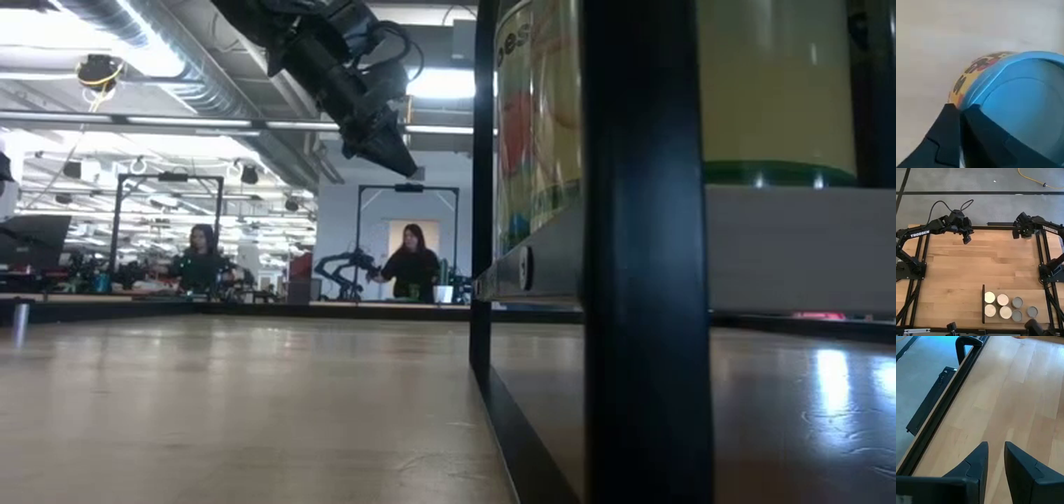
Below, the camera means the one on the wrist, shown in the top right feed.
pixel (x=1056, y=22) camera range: 186 mm
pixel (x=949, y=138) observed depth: 72 mm
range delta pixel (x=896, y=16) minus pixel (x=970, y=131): 73 mm
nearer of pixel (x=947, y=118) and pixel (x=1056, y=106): pixel (x=947, y=118)
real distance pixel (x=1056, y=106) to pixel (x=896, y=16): 112 mm
